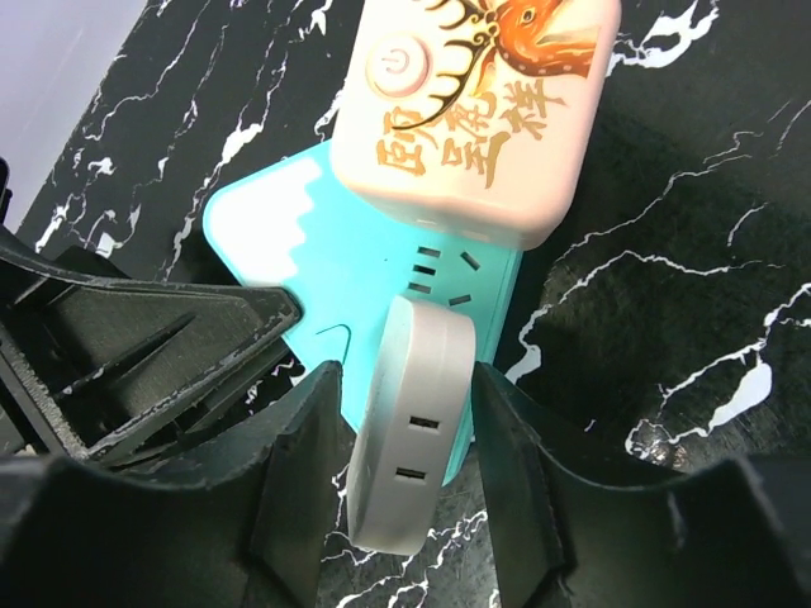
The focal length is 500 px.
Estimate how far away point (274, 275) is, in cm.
17.8
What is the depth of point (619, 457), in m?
0.079
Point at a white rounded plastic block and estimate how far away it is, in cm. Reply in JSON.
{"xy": [423, 373], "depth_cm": 11.6}
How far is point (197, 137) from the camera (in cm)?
25.9
